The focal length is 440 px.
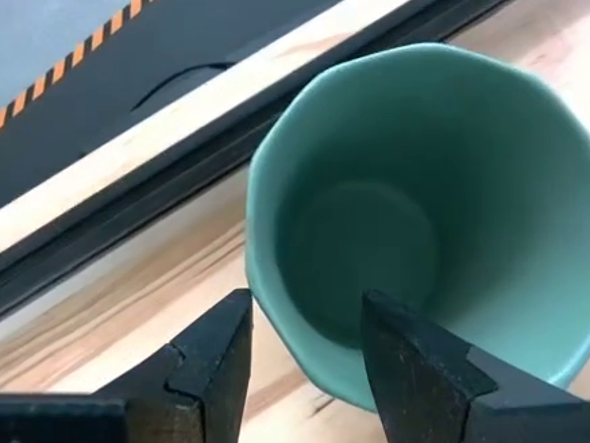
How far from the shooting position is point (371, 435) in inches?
7.27

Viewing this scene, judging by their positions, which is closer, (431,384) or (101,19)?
(431,384)

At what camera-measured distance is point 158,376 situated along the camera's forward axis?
2.42 inches

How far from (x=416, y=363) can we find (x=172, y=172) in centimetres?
13.8

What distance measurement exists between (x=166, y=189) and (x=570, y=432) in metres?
0.165

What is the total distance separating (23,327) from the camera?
0.612 ft

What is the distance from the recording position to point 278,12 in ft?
3.595

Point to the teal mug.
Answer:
(439,210)

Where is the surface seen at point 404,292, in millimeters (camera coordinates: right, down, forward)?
(41, 27, 165)

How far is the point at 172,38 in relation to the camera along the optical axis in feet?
3.582

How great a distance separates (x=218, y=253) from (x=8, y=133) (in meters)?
1.126

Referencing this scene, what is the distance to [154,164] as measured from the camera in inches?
7.23

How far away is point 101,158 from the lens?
0.195 meters

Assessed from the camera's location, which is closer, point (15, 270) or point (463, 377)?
point (463, 377)

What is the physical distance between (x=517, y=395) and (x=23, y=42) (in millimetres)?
1382

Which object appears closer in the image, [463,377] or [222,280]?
[463,377]

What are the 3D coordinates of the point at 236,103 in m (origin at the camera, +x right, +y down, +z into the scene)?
(-0.026, -0.053, 0.196)

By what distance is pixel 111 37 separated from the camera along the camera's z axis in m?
1.098
